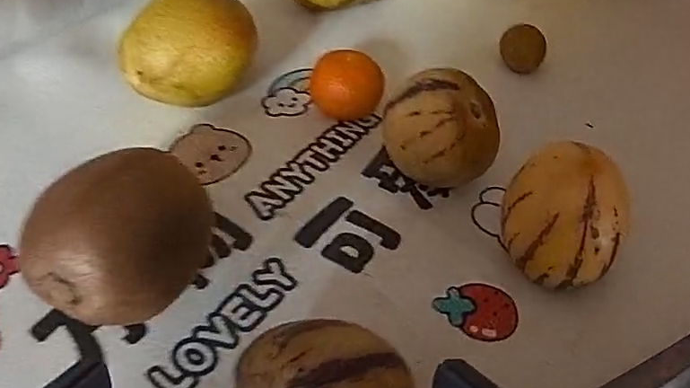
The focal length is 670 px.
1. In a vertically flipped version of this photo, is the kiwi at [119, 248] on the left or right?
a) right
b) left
b
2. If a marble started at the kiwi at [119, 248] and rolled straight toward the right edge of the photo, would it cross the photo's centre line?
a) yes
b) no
a
